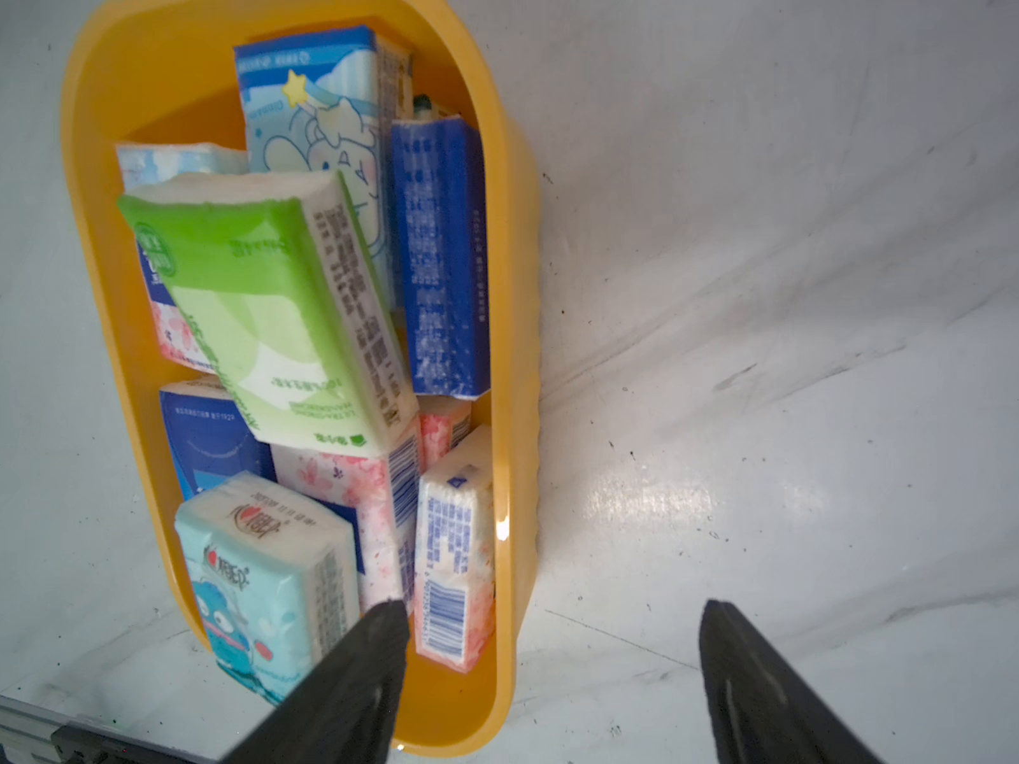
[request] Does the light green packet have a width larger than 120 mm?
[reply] No.
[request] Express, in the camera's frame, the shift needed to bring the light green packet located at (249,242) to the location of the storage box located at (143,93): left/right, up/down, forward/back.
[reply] 69 mm left; 62 mm up; 47 mm forward.
